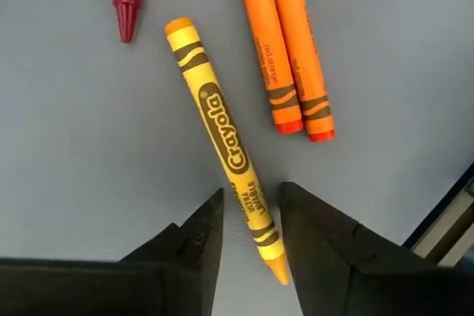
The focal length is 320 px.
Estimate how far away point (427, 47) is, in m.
0.097
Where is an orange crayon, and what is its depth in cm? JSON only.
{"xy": [320, 115], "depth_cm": 9.4}
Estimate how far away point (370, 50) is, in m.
0.096
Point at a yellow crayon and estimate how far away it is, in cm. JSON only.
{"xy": [184, 39], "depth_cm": 8.6}
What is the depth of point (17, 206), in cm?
9.5
